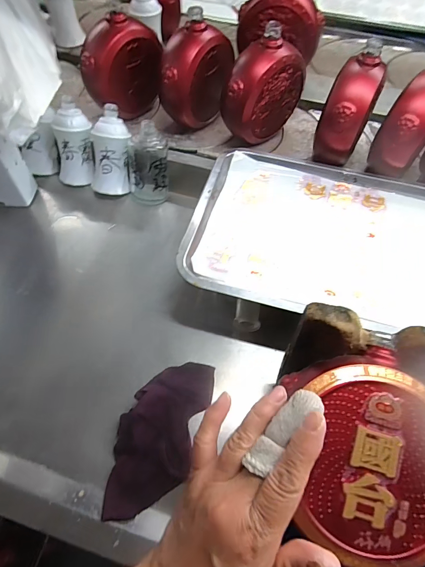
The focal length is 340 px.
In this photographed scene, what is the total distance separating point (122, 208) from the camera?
549 mm

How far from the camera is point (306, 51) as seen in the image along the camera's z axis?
1.898 feet

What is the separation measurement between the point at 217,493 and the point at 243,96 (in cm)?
47.4

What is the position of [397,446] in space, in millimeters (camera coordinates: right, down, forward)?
(125, 110, 232)

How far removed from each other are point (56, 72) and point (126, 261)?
0.317 m

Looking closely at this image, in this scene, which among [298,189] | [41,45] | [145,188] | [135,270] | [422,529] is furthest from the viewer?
[135,270]

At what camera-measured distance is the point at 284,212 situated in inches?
18.10

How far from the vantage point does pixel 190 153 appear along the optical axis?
0.549 m

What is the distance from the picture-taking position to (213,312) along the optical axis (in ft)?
1.399

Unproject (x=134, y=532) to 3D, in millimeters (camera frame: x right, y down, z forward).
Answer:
(-68, 217, 298)

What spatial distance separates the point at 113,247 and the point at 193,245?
0.278m

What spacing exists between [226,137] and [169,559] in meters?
0.562

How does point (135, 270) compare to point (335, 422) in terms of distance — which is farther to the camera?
point (135, 270)

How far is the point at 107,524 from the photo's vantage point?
0.299m

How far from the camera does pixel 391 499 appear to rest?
225mm

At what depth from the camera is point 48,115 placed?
0.512 metres

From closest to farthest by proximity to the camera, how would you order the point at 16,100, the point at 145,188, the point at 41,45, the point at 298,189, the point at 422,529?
the point at 422,529 → the point at 16,100 → the point at 41,45 → the point at 298,189 → the point at 145,188

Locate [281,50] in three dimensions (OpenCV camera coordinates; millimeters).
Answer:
(96, -322, 472)

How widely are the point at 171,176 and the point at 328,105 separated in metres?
0.255

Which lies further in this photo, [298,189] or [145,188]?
[145,188]

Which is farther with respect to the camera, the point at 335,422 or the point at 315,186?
the point at 315,186

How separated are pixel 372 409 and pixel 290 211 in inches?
11.47

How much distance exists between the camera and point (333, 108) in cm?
45.9
